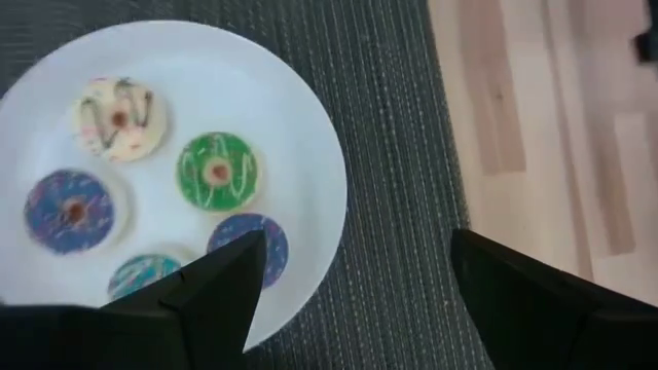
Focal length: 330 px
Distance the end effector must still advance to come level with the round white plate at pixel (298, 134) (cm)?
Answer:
11.8 centimeters
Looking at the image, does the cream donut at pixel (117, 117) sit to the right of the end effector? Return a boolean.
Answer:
false
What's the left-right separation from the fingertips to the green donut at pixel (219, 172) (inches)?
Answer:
2.9 inches left
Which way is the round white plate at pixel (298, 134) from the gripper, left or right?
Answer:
left
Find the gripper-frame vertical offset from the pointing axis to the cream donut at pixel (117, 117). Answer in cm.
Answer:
3.0 centimeters up
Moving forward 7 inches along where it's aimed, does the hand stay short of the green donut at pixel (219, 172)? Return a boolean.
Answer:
false
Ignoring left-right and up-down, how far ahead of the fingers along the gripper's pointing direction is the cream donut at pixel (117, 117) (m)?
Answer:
0.090 meters
